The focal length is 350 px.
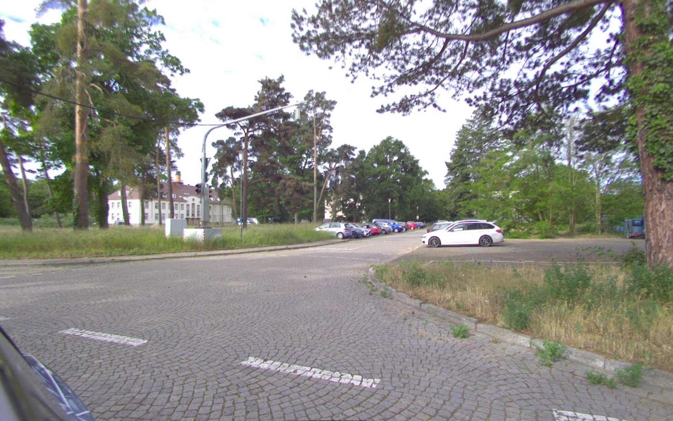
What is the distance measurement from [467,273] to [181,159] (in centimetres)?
5413

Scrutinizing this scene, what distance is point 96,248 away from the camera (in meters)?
15.5

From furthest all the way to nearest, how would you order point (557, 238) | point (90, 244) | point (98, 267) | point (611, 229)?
1. point (611, 229)
2. point (557, 238)
3. point (90, 244)
4. point (98, 267)

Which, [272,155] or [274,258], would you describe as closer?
[274,258]

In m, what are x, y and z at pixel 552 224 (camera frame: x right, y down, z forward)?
(17.24, 1.14, 27.31)

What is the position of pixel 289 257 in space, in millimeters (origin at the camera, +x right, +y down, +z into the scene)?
(-1877, 2098, 15628)

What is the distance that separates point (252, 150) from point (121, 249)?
59.5 feet

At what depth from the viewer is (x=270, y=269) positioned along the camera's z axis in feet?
37.4

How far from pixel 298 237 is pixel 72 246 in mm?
12461

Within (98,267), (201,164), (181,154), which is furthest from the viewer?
(181,154)

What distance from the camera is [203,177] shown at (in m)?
19.0

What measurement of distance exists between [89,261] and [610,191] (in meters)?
32.4

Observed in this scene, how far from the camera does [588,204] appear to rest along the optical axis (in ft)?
78.9

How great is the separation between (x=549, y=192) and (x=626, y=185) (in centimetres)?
438

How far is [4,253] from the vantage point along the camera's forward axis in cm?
1433

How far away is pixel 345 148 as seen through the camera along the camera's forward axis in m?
79.7

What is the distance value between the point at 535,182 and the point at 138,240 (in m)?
25.7

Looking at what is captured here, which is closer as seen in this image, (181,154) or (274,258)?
(274,258)

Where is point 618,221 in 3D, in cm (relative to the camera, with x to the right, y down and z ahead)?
(2095, 86, 2555)

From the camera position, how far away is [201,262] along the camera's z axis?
45.4 feet

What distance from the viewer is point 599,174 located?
26.5 metres

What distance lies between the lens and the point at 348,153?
7929 cm

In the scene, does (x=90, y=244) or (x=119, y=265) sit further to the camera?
(x=90, y=244)
